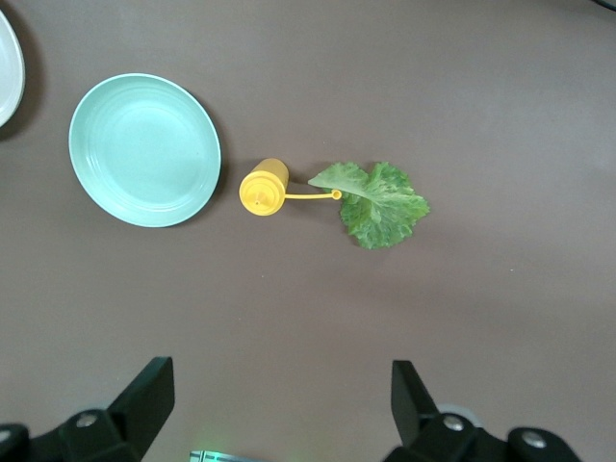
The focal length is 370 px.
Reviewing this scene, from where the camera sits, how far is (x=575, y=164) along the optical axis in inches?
20.42

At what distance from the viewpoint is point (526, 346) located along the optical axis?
1.985ft

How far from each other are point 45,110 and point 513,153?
2.103 ft

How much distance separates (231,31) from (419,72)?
0.247 meters

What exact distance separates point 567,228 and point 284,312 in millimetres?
443

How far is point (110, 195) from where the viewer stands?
515 mm

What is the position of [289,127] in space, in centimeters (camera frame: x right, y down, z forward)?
(-2.9, -14.2, 50.4)

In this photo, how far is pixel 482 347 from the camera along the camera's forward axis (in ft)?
1.985

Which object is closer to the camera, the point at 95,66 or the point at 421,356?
the point at 95,66

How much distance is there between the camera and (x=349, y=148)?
513 mm

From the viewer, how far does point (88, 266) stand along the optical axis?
0.562 m

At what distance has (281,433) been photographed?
2.150 feet

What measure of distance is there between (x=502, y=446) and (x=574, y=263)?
579 millimetres

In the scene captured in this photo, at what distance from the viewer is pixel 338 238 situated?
55.0cm

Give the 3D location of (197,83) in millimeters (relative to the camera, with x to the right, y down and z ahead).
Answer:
(-148, -196, 487)

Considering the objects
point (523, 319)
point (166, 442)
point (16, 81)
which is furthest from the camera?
point (166, 442)

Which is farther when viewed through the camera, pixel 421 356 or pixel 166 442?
pixel 166 442
